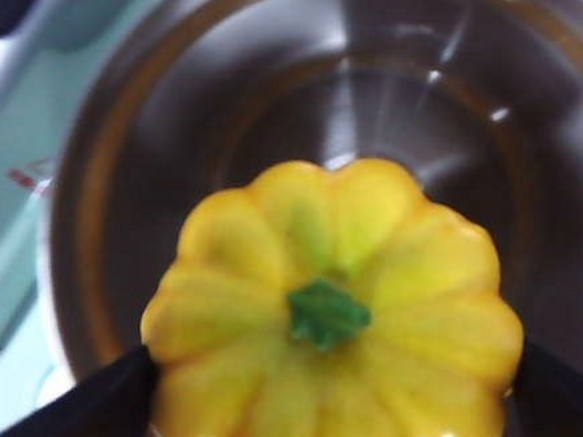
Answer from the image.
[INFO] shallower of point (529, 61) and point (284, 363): point (284, 363)
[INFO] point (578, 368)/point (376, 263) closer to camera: point (376, 263)
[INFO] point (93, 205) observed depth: 154 millimeters
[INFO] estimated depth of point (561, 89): 137 millimeters
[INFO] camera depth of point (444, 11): 142 millimeters
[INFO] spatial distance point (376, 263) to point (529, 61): 69 millimeters
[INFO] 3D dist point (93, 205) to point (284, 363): 77 millimeters
